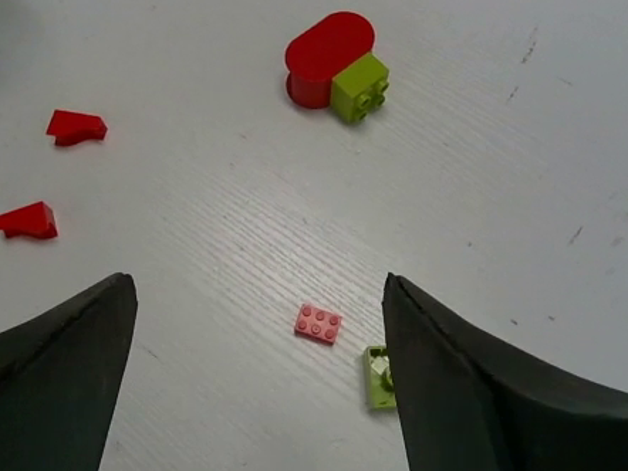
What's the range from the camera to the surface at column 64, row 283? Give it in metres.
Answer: 0.330 metres
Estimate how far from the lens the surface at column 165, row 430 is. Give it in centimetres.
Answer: 30.4 centimetres
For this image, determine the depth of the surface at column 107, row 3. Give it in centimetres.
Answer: 40.0 centimetres
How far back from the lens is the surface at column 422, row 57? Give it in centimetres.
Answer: 38.9 centimetres
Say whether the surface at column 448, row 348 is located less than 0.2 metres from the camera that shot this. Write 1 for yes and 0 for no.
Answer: 1
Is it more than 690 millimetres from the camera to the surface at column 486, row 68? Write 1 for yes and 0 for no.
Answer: 0
